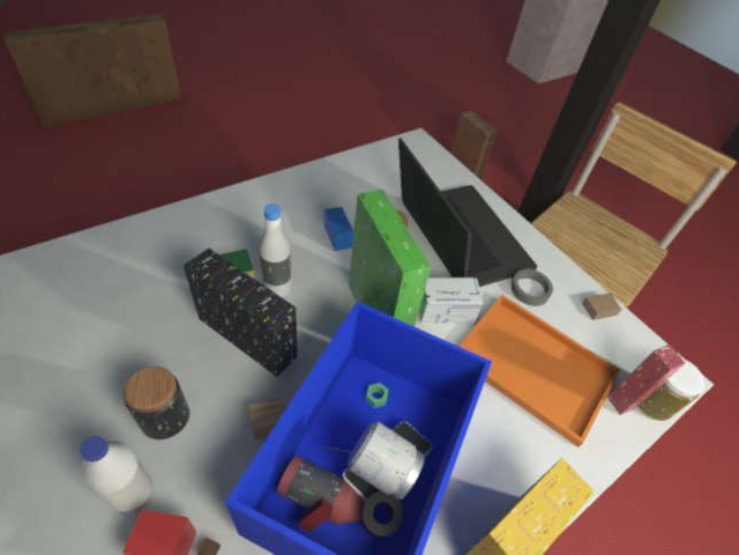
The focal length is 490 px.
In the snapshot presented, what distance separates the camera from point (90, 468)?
0.683 metres

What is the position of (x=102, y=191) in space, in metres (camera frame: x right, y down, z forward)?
(-1.204, -0.390, 2.329)

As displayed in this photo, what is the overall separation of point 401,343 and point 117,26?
7.828 ft

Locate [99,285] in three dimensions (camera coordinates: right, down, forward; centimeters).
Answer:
(-55.9, 1.6, 107.2)

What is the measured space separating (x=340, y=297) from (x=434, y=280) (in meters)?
0.214

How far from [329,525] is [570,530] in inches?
43.47

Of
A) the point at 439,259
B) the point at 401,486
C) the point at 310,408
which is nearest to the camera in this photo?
the point at 401,486

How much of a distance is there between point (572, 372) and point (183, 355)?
795mm

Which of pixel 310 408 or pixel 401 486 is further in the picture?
pixel 310 408

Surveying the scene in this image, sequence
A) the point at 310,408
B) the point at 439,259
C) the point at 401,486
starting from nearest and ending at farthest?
the point at 401,486
the point at 310,408
the point at 439,259

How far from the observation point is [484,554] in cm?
68.0

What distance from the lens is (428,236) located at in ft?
4.015

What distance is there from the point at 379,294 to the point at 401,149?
408mm

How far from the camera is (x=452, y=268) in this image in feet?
3.777

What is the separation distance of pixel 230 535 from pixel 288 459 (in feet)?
0.452

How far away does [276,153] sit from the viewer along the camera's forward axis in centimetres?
263.6

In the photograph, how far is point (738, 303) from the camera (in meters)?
2.253

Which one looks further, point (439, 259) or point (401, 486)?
point (439, 259)

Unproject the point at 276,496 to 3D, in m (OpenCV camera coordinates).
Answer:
(-0.151, 0.361, 0.827)

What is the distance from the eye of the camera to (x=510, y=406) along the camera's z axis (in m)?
0.969

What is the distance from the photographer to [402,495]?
726 millimetres

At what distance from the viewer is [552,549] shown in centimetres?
150.2

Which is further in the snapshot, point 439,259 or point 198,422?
point 439,259
